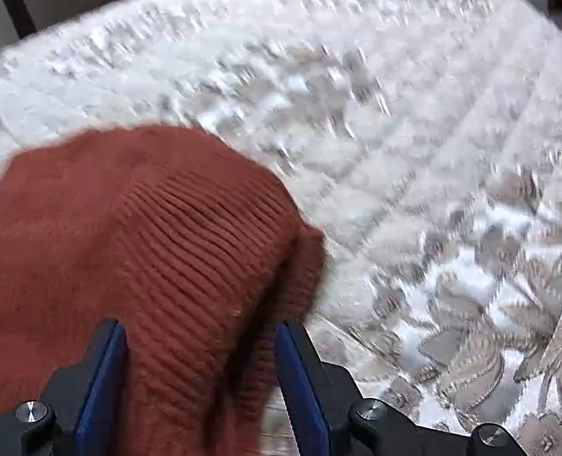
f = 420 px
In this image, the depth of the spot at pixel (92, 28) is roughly 50.7 cm.
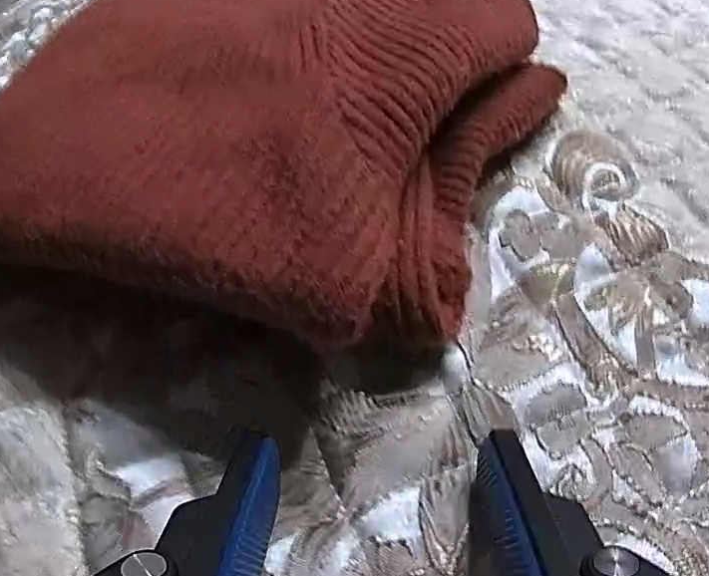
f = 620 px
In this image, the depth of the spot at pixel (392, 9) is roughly 16.7 cm.
